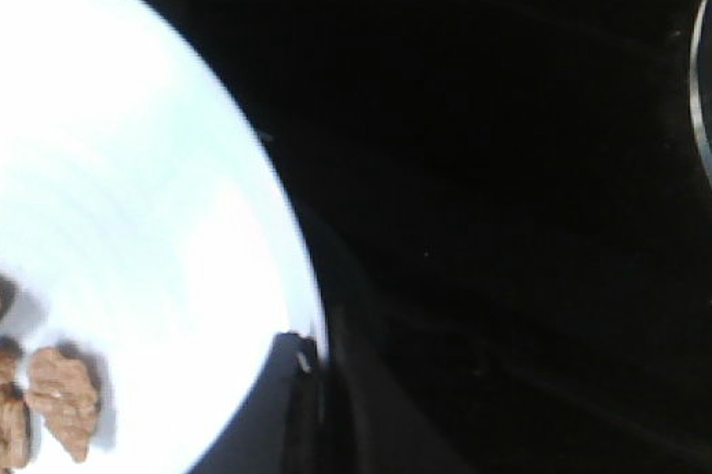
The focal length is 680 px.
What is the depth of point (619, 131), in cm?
20.5
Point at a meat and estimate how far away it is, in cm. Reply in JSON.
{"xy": [61, 392], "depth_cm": 15.0}
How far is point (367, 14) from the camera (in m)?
0.224
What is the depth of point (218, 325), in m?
0.137
